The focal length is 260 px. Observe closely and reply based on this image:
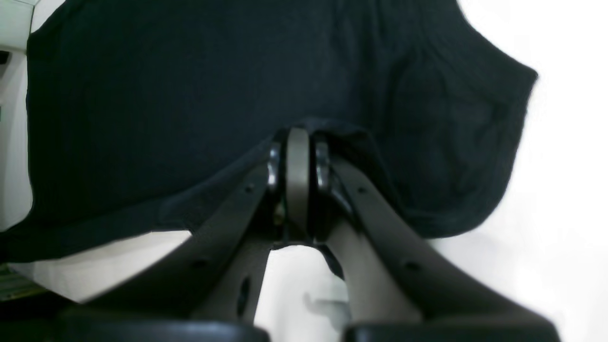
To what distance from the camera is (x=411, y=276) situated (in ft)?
0.177

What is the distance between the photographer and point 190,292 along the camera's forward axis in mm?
49

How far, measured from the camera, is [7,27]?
0.473m

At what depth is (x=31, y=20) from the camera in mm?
496

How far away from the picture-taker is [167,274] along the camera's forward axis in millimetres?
54

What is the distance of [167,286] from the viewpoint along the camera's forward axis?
5.0 cm

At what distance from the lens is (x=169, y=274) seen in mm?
54

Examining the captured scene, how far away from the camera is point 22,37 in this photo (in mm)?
492

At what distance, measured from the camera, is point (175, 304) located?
0.151 ft
